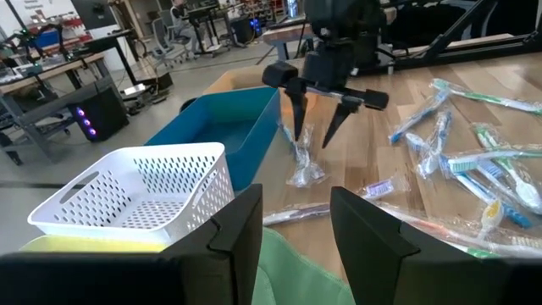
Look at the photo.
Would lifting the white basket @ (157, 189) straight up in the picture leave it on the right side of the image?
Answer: no
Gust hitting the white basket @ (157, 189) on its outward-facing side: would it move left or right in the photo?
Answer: right
